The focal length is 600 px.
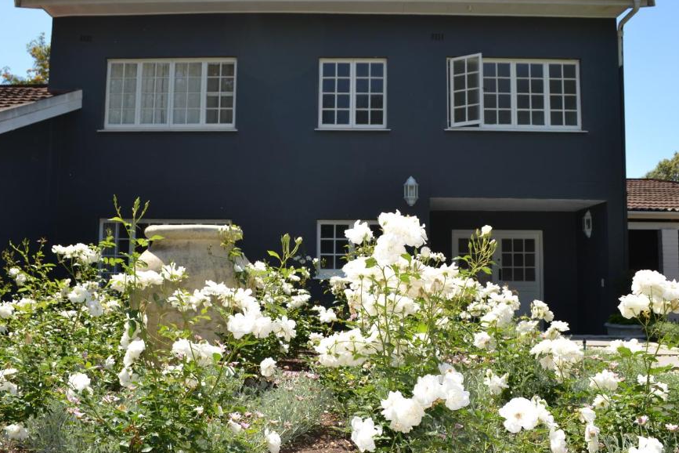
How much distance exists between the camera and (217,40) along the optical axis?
10928mm

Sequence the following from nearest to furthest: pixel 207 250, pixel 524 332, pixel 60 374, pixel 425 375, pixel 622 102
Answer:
pixel 425 375
pixel 60 374
pixel 524 332
pixel 207 250
pixel 622 102

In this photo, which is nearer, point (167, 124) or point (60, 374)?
point (60, 374)

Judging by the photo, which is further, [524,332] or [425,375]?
[524,332]

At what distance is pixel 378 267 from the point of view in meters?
2.67

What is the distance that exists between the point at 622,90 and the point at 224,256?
848cm

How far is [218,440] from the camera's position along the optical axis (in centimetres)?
299

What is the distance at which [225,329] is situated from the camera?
435 centimetres

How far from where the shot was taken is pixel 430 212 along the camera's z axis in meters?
12.5

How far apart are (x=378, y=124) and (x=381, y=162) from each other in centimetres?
74

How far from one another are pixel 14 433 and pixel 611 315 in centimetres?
933

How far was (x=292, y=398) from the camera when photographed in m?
4.03

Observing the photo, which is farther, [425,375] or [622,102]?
[622,102]

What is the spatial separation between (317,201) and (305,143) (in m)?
1.05

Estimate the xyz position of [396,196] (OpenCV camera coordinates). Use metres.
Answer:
(0.99, -0.52, 10.43)

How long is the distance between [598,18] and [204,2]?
6.98 meters

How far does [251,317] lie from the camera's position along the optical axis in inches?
101

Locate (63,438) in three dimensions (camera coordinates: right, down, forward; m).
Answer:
(-1.47, 1.13, 3.28)

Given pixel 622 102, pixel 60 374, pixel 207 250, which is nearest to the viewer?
pixel 60 374

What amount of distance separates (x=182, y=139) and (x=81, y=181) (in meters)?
1.95

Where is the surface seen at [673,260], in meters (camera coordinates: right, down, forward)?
(7.09, 0.72, 12.59)

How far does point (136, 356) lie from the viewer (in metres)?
2.65

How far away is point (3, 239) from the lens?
31.0 ft
